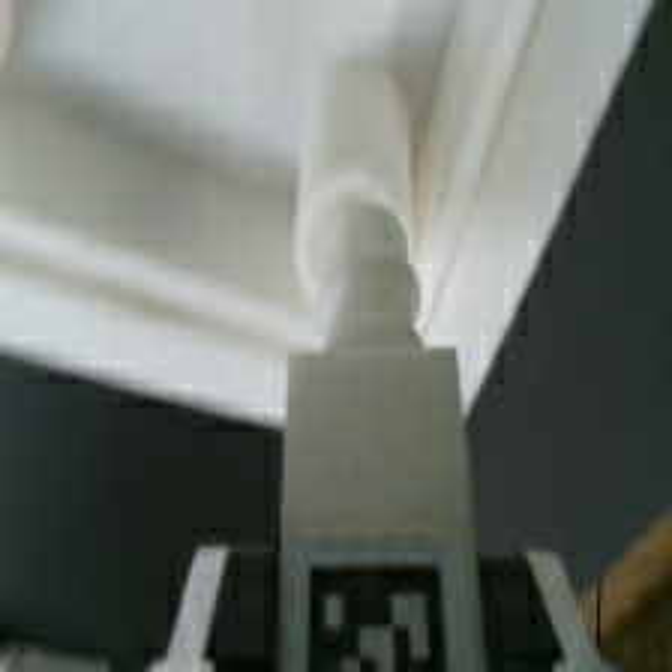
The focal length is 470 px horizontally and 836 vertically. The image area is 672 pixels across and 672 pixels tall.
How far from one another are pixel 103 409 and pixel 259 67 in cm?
14.3

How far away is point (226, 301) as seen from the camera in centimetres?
15.6

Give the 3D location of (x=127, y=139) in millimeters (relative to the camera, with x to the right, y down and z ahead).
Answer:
(-71, -36, 157)

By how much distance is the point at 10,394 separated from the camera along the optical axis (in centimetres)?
22.8

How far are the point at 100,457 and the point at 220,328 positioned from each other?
13.6 cm

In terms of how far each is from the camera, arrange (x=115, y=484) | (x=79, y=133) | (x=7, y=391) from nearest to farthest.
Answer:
1. (x=79, y=133)
2. (x=7, y=391)
3. (x=115, y=484)

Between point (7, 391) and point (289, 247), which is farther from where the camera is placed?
point (7, 391)

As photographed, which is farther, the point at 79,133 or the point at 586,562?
the point at 586,562

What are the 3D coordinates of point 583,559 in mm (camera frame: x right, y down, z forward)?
(151, 80, 297)

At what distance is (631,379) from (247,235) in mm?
172

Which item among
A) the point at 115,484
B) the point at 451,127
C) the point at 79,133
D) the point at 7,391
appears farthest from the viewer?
the point at 115,484

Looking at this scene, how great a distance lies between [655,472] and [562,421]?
63 millimetres

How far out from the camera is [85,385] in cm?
22.3

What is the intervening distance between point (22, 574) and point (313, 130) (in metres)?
0.31

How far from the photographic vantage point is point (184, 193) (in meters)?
0.16

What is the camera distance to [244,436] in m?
0.24

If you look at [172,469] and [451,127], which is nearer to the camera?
[451,127]

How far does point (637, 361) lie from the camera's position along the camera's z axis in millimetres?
206

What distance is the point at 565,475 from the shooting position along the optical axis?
251mm

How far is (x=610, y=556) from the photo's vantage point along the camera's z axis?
0.967ft

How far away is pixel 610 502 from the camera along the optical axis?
0.863 feet

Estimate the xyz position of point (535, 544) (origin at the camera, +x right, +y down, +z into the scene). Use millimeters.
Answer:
(118, 73, 289)

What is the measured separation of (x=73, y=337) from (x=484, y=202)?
0.13 metres
